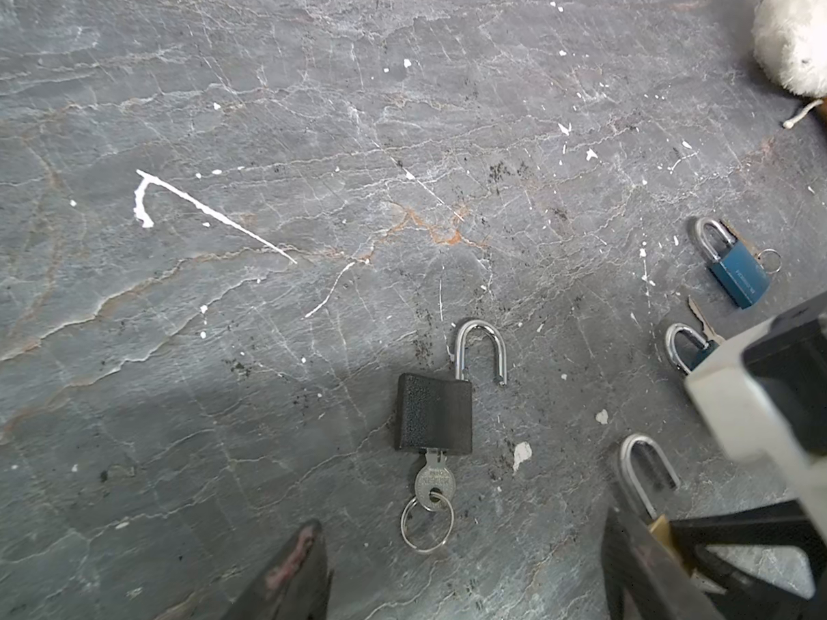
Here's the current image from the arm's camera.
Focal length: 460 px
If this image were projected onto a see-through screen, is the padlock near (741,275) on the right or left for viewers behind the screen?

left

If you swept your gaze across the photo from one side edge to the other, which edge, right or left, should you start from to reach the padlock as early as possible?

right

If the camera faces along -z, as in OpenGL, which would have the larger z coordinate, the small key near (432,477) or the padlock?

the small key

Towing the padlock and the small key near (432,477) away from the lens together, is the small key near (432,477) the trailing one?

yes

